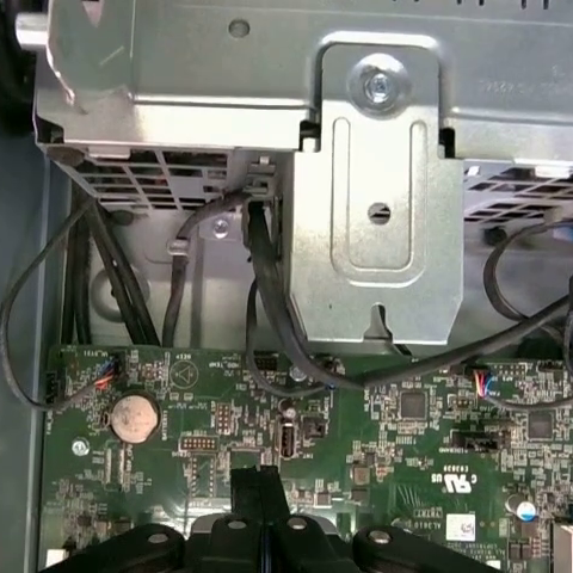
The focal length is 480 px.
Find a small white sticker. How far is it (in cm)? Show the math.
Pixel: (462, 527)
Endpoints: (445, 527), (475, 527)
Size in the image = 475 - 445 = 30 px
True size ~ 1.3 cm
Distance from the camera = focal length * true size / size in the image = 480 * 1.3 / 30 = 20.8 cm
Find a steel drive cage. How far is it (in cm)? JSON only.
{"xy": [375, 180], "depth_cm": 13.1}
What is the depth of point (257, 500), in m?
0.127
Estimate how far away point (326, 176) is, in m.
0.131
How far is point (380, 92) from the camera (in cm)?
13.2
